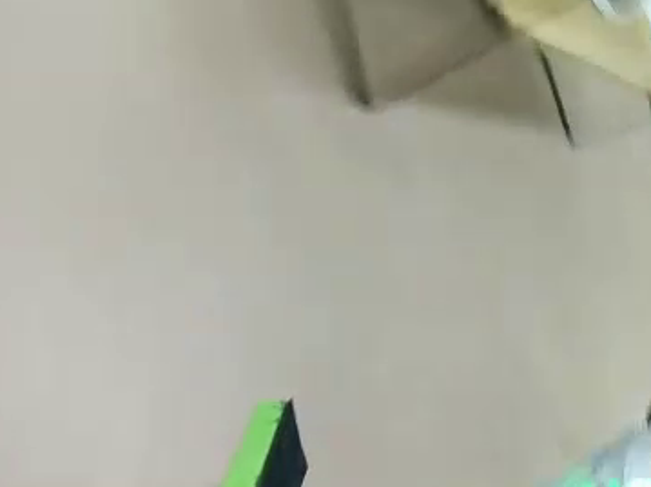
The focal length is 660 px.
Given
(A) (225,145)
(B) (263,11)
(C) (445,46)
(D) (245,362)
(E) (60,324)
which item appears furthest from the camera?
(C) (445,46)

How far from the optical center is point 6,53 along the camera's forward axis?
0.36 metres

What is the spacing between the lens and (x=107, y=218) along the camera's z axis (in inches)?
15.25

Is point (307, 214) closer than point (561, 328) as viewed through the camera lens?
Yes

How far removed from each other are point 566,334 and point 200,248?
0.46 metres

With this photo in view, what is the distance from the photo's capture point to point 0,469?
11.94 inches

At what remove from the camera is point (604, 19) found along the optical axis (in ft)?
1.98

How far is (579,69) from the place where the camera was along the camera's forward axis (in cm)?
93.1

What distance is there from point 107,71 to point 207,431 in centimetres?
24.0

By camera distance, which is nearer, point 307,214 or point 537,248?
point 307,214

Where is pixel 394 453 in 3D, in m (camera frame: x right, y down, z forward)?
(0.050, 0.162, 0.486)

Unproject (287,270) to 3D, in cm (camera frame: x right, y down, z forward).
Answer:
(-2.7, 1.9, 46.9)

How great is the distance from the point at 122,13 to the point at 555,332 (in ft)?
1.76

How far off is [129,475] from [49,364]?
0.251 ft

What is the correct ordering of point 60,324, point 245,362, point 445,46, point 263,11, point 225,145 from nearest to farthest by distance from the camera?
point 60,324, point 245,362, point 225,145, point 263,11, point 445,46

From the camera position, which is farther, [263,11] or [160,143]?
[263,11]

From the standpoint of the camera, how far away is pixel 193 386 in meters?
0.40

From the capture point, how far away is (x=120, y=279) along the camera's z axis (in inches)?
15.08

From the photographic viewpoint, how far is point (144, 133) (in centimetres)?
41.9

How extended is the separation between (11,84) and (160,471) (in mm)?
246

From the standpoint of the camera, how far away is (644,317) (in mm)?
860

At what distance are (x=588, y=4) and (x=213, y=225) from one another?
0.43 metres

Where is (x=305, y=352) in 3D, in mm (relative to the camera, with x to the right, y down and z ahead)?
(-15, 76, 459)
